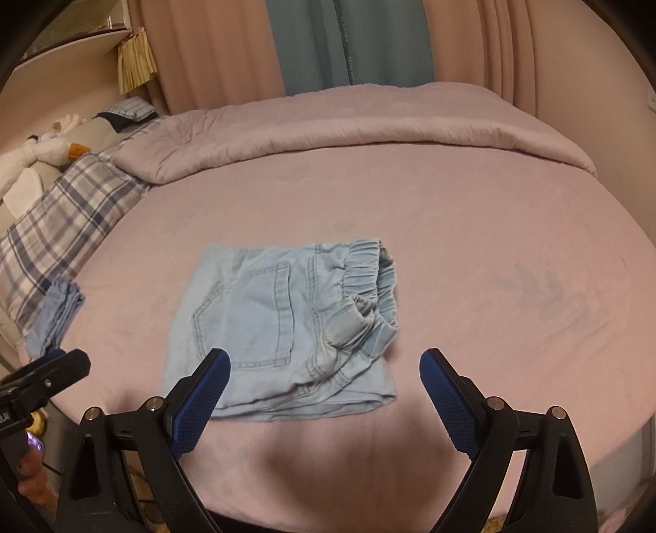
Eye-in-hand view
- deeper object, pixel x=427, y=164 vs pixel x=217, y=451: Pixel x=427, y=164
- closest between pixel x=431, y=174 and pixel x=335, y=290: Pixel x=335, y=290
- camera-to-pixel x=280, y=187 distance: 488 millimeters
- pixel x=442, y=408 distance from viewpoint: 86 millimeters
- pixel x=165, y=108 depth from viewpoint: 1058 millimeters
